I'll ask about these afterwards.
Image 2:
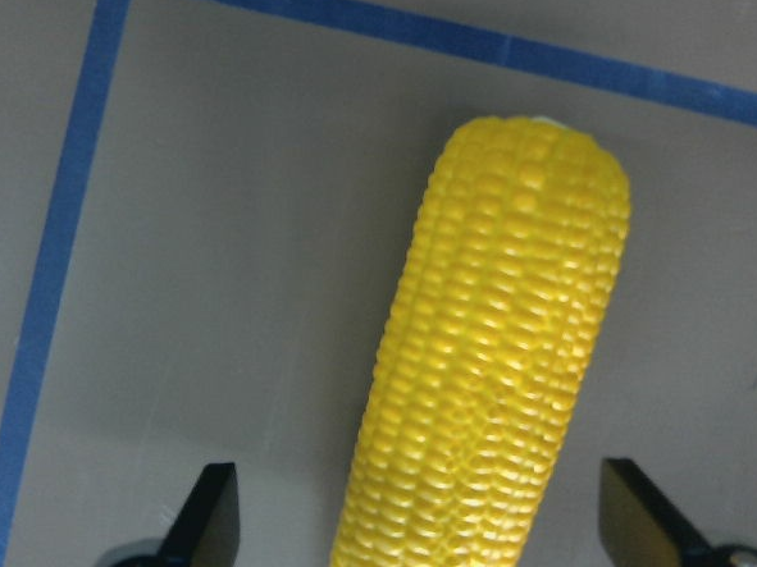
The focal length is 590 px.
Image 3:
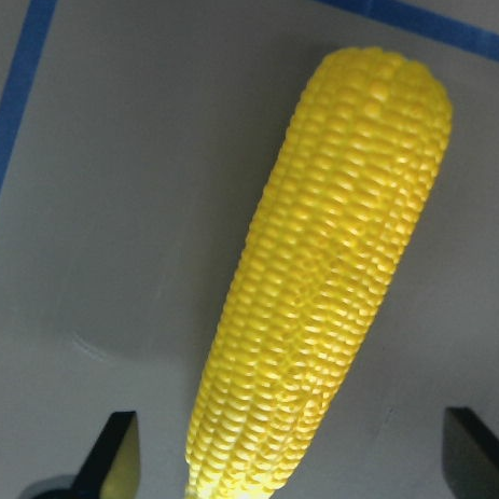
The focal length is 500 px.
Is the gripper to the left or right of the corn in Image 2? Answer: Left
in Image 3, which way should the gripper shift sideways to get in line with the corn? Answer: Right
